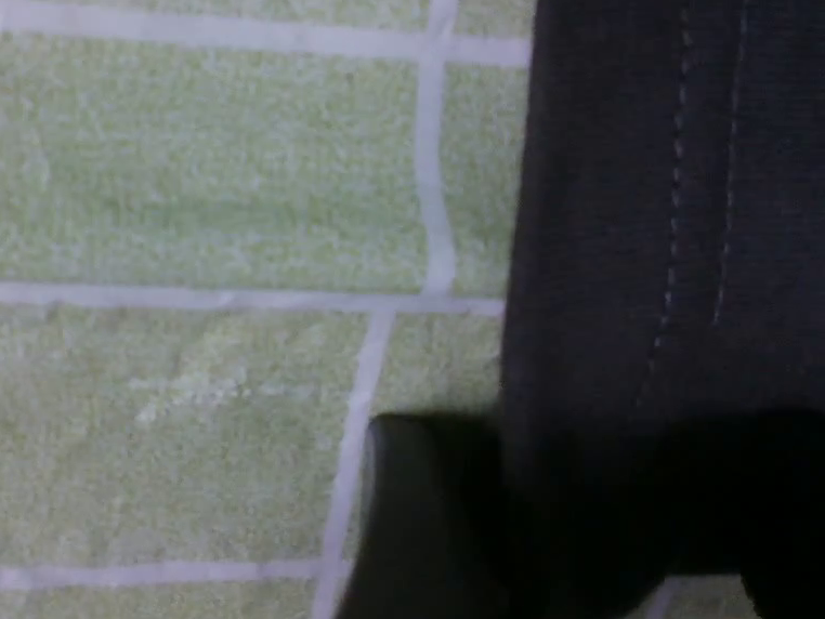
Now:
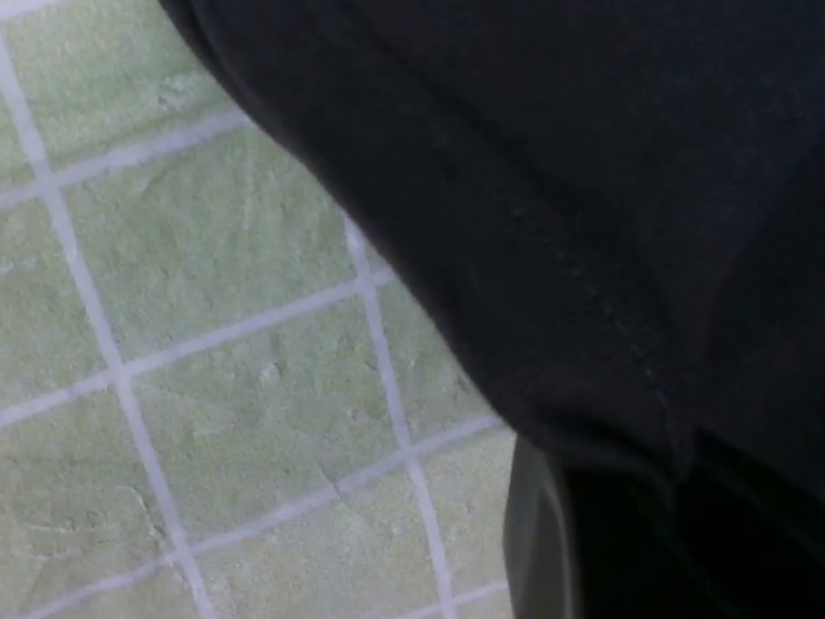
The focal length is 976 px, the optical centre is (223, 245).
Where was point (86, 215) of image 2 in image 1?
[410, 359]
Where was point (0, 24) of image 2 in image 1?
[449, 67]
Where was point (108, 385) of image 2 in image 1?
[309, 578]
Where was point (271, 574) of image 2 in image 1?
out of view
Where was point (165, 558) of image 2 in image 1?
out of view
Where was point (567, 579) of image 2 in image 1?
on the gripper
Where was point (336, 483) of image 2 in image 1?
out of view
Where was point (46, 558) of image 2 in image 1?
out of view
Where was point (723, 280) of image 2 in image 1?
out of view
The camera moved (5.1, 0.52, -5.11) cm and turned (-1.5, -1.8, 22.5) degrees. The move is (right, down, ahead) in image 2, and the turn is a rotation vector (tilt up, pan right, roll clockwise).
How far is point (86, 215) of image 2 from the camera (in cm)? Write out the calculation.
In image 1: (410, 359)
Lens distortion: small
Without the rotation = (410, 359) rotated by (1.5, 1.8, -22.5) degrees = (466, 248)
Parallax in x = 466 - 86 = 380 px
Pixels from centre = 466 - 223 = 243 px
Depth = (focal length * move right - pixels from centre * move ahead) / parallax = (976 * 5.1 - 243 * (-5.11)) / 380 = (4977.6 - (-1241.73)) / 380 = 6219.33 / 380 = 16.4 cm
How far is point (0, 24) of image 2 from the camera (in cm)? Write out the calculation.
In image 1: (449, 67)
Lens distortion: small
Without the rotation = (449, 67) rotated by (1.5, 1.8, -22.5) degrees = (391, -40)
Parallax in x = 391 - 0 = 391 px
Pixels from centre = 391 - 223 = 168 px
Depth = (focal length * move right - pixels from centre * move ahead) / parallax = (976 * 5.1 - 168 * (-5.11)) / 391 = (4977.6 - (-858.48)) / 391 = 5836.08 / 391 = 14.9 cm
